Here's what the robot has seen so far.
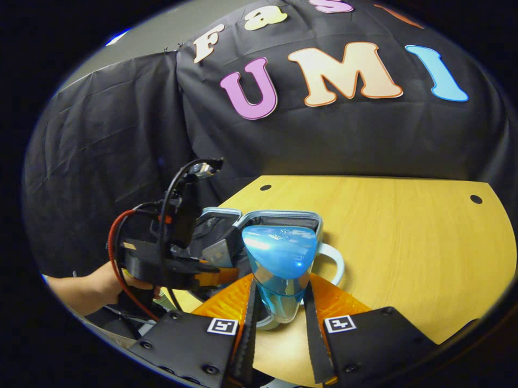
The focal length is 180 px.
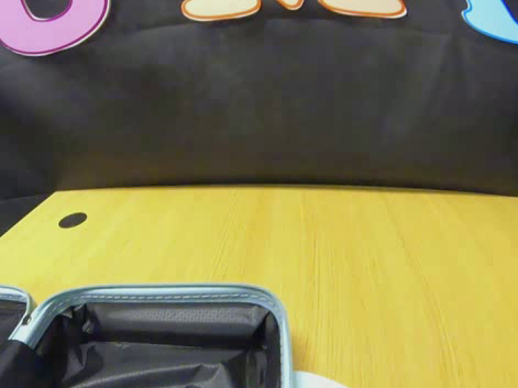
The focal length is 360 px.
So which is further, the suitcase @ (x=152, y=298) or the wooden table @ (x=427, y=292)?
The wooden table is further away.
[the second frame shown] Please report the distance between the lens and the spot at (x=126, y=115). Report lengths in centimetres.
Looks like 57.3 centimeters.
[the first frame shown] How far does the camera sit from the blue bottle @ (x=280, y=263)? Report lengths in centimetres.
Roughly 7.9 centimeters.
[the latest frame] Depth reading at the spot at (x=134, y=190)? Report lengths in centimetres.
65.1 centimeters or so.
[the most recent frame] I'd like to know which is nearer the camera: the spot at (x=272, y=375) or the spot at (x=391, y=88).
The closer one is the spot at (x=272, y=375).
